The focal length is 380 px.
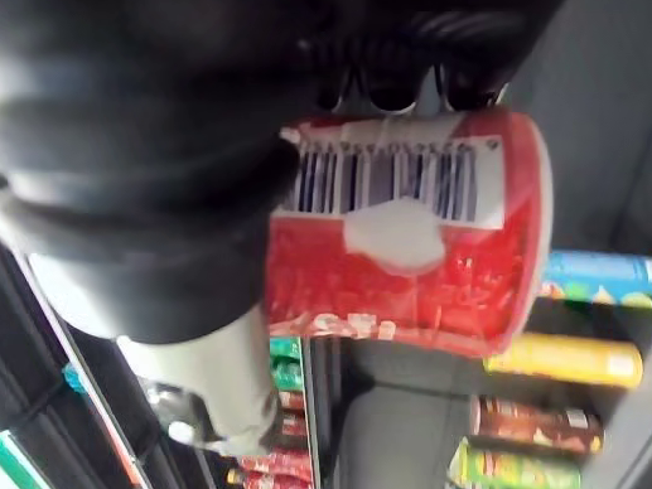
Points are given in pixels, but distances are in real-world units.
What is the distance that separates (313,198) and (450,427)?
986 mm

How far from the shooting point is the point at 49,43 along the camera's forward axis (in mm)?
39

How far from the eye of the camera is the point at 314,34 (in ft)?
0.200

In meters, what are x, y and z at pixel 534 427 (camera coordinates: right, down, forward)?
(0.309, 0.273, 0.568)

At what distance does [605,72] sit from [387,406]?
77.3cm

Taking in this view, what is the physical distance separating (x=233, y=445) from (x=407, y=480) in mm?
1151

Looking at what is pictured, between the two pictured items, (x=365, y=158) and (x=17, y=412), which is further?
(x=17, y=412)

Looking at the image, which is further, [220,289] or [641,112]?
[641,112]

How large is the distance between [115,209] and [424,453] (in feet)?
3.611

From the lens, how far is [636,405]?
0.485 m

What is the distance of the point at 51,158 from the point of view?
0.046m

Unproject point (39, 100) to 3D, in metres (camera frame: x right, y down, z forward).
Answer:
(-0.032, -0.016, 0.043)

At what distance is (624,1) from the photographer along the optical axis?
17.24 inches

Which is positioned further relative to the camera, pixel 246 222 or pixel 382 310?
pixel 382 310

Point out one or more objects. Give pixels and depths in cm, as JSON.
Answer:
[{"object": "tub", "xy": [431, 235], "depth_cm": 8.4}]

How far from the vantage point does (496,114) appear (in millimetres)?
88

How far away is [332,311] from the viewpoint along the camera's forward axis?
3.54 inches

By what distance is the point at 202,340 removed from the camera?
0.068 metres
